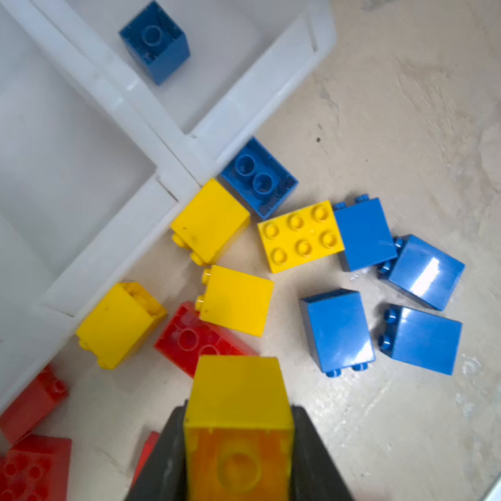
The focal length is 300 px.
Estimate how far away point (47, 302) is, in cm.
16.1
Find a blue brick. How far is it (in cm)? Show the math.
Pixel: (153, 35)
Opposite edges: (135, 61), (176, 24)
Size in pixels = √((176 − 135)² + (61 − 24)²) = 55 px
Actual size ≈ 3.5 cm
Distance = focal length × actual size / size in pixels = 300 × 3.5 / 55 = 19.1 cm
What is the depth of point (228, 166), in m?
0.193
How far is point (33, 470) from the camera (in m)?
0.185
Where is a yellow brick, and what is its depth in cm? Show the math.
Pixel: (127, 314)
Opposite edges: (98, 304), (139, 344)
Size in pixels = √((139 − 98)² + (344 − 304)²) = 57 px
Actual size ≈ 3.3 cm
Distance = focal length × actual size / size in pixels = 300 × 3.3 / 57 = 17.4 cm
